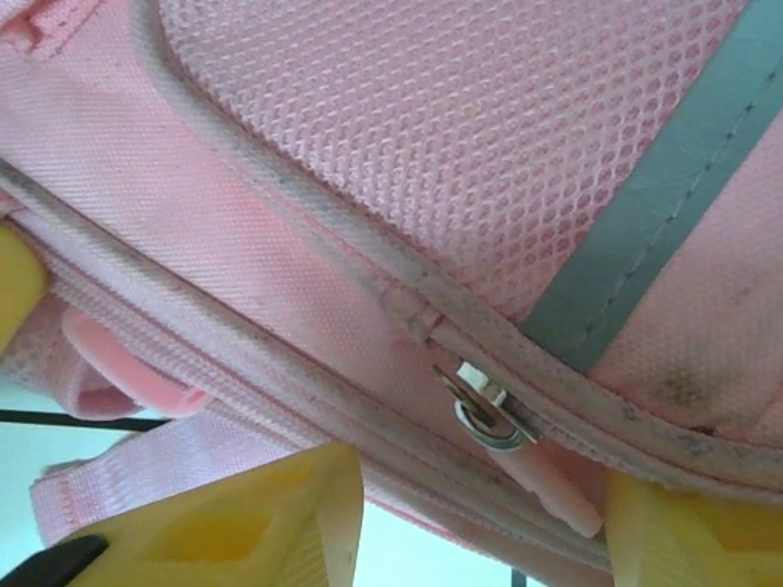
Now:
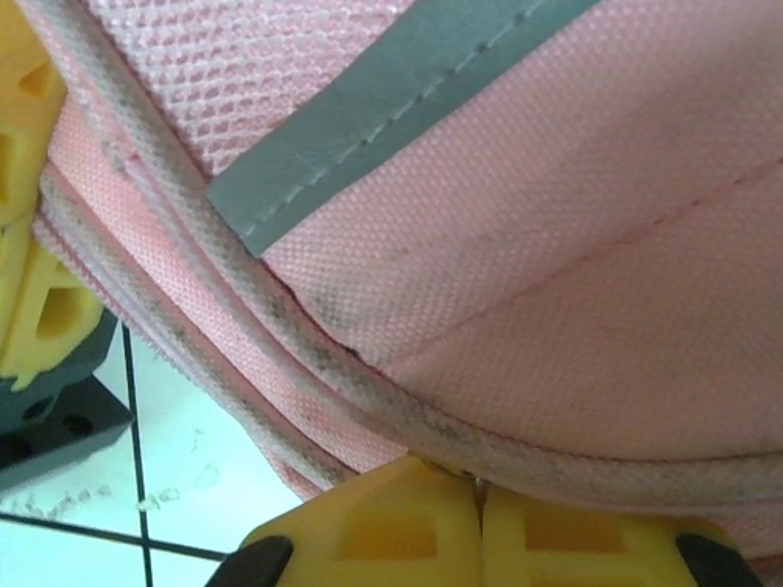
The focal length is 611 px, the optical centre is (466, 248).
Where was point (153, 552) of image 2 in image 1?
out of view
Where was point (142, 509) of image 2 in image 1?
out of view
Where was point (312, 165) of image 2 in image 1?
moved
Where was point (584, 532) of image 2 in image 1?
on the gripper
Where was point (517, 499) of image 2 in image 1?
on the gripper
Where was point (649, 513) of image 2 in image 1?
on the gripper
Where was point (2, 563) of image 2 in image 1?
out of view
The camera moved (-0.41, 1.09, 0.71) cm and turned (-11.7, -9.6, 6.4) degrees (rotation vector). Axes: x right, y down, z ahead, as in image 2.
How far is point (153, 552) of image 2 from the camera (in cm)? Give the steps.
Match in image 1: out of view, so can't triangulate
Estimated depth ≈ 23.6 cm
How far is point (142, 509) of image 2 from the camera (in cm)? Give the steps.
Match in image 1: out of view, so can't triangulate
Estimated depth ≈ 23.7 cm
